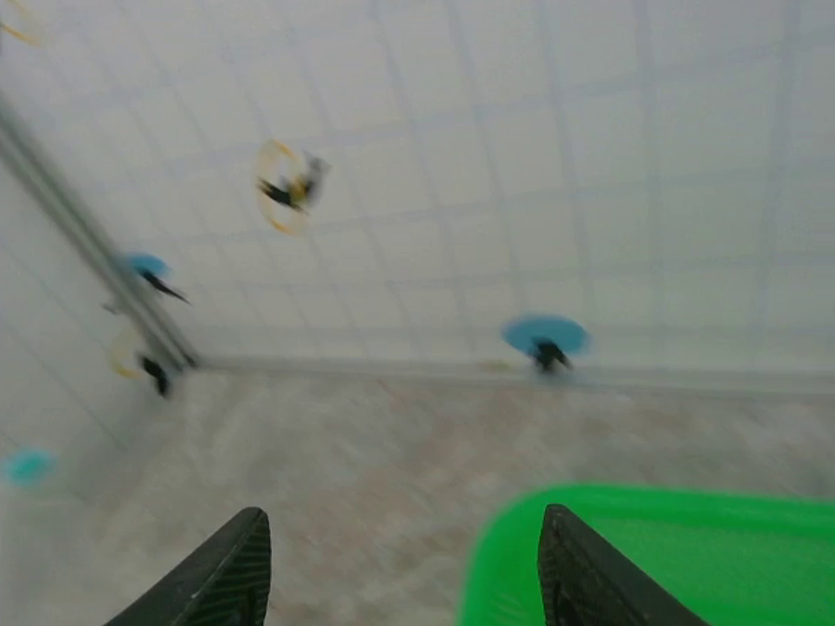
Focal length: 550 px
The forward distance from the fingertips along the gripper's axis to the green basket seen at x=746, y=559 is 17 centimetres.
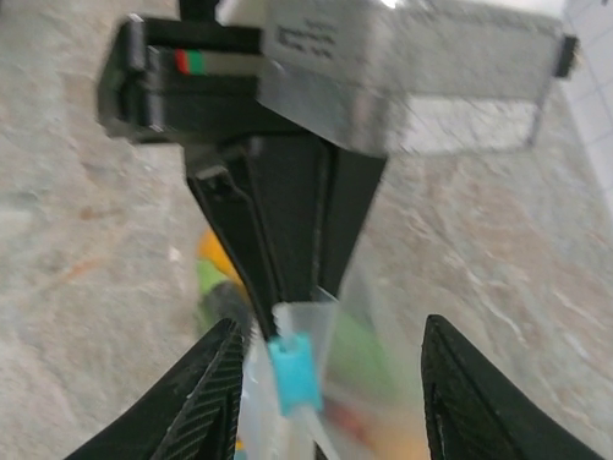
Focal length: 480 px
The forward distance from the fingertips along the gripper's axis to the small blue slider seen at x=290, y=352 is 3 centimetres.
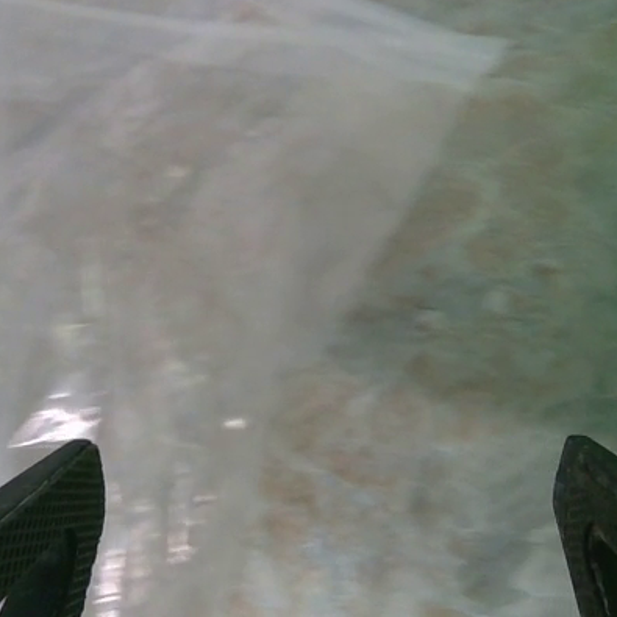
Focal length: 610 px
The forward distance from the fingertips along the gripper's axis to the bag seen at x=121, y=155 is 10 centimetres.
